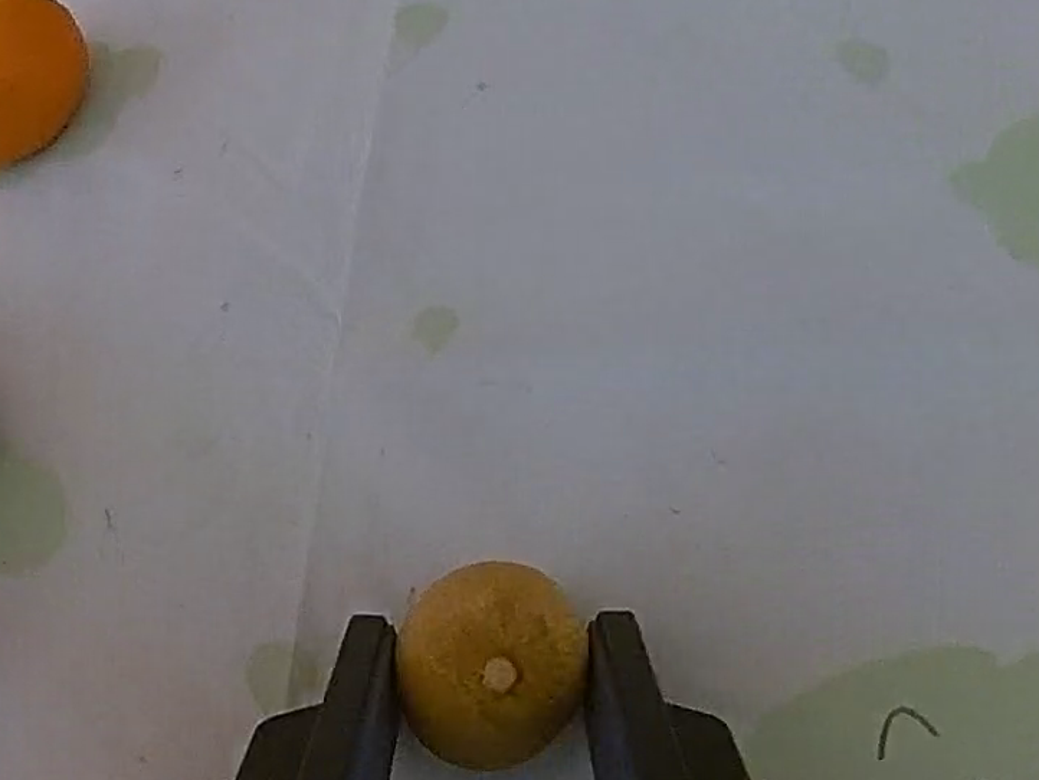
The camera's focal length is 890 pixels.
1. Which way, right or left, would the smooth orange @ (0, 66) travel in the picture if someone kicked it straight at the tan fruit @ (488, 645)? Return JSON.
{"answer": "right"}
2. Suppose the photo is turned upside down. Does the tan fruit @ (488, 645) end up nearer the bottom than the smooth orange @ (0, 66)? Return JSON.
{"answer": "no"}
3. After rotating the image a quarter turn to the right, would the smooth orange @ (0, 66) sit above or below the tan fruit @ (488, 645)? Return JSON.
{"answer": "above"}
